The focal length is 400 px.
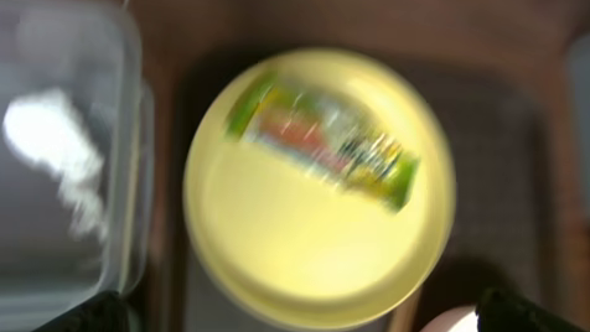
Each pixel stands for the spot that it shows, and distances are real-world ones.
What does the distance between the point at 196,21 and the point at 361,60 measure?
0.128 meters

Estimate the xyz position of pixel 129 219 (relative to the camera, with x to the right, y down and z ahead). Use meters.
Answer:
(-0.067, 0.022, 0.163)

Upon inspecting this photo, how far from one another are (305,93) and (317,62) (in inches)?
0.93

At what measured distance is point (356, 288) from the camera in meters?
0.282

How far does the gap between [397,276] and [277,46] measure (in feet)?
0.625

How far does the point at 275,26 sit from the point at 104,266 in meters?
0.215

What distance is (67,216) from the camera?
0.804 ft

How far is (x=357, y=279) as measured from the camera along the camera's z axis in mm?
284

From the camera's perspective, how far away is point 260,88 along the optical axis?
0.272 meters

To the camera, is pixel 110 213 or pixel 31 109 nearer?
pixel 110 213

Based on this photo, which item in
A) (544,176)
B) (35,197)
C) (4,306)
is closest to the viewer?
(4,306)

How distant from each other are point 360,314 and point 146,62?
225 mm

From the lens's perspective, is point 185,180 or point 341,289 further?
point 341,289

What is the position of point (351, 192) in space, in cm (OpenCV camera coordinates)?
(4.1, 1.9, 29.4)

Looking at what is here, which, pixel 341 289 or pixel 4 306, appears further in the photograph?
pixel 341 289

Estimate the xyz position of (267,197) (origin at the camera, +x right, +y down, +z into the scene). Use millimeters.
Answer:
(-19, 22, 278)

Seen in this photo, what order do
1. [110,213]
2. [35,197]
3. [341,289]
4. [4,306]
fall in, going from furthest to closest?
[341,289], [35,197], [4,306], [110,213]

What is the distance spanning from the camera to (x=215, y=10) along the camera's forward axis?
0.296 metres

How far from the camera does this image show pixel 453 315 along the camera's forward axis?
0.911ft

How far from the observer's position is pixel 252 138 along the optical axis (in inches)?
10.81

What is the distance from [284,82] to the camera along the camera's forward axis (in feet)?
0.910

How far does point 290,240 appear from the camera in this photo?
0.277m

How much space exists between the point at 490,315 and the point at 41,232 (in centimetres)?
24.7
